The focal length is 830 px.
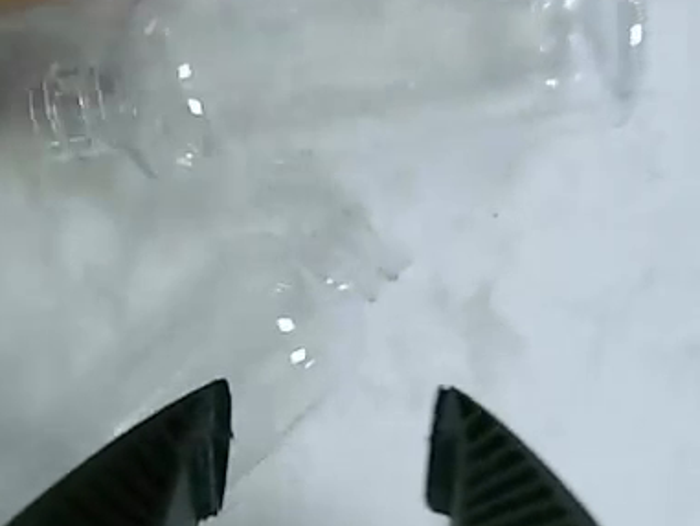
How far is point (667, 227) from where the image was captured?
19.9cm

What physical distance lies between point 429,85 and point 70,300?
0.335 feet

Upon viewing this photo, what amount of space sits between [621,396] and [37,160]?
6.11 inches

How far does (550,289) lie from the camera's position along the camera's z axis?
0.669 feet

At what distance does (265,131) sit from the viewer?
0.190 meters

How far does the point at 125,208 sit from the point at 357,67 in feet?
0.210

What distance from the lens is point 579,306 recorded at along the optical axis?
0.205 meters

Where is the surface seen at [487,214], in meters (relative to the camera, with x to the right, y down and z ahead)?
(0.032, -0.011, 0.197)

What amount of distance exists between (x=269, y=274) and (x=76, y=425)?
70 mm

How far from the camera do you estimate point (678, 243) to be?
20.0cm

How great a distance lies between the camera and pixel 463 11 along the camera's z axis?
18.2 centimetres

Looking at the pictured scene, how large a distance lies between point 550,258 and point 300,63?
2.91 inches

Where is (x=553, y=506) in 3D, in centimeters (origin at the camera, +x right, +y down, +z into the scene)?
(2.6, 3.1, 10.6)

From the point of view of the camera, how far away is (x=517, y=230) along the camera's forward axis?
19.9 cm

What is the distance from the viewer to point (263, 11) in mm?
182

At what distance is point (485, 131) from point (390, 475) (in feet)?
0.308

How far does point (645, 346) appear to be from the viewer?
0.686ft

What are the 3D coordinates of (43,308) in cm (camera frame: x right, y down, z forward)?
(-7.8, 1.1, 20.7)
